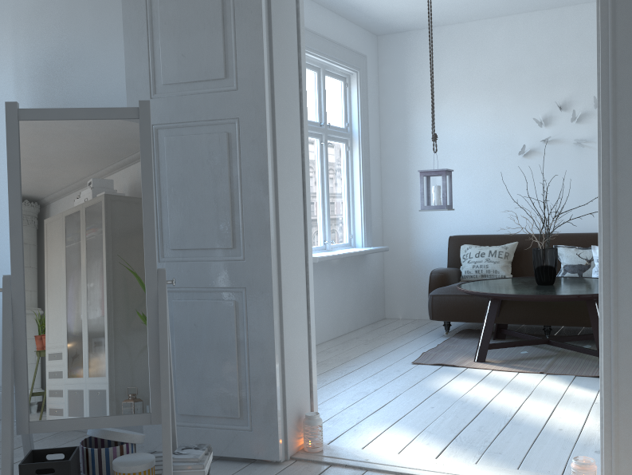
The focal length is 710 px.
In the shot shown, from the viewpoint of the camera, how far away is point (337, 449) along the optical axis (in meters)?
3.17

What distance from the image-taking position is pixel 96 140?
8.21 feet

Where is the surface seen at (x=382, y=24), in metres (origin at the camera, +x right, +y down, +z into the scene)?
(0.62, -1.98, 6.63)

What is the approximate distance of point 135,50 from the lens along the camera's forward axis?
10.3 ft

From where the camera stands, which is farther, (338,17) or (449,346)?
(338,17)

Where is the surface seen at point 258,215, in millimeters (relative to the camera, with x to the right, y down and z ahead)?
(-242, -90, 2989)

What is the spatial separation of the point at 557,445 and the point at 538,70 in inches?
163

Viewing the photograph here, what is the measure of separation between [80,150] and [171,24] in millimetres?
870

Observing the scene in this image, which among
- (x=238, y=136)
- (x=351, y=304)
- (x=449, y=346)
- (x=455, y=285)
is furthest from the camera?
(x=351, y=304)

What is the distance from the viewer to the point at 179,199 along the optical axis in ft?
10.2

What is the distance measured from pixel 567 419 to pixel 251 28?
7.93ft

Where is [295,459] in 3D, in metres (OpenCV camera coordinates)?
(-0.09, 0.97, 3.08)

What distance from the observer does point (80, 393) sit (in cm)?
243

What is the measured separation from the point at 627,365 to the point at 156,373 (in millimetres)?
1622

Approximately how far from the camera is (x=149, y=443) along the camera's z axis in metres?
3.21

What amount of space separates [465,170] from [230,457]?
434 centimetres

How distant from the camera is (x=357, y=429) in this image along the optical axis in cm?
349

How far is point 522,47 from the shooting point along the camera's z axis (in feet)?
21.0

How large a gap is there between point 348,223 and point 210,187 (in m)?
3.56

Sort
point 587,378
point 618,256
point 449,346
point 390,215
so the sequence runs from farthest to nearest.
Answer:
1. point 390,215
2. point 449,346
3. point 587,378
4. point 618,256

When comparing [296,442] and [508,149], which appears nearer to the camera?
[296,442]

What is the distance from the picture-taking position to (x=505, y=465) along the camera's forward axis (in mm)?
2914

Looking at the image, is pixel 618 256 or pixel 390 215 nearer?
pixel 618 256
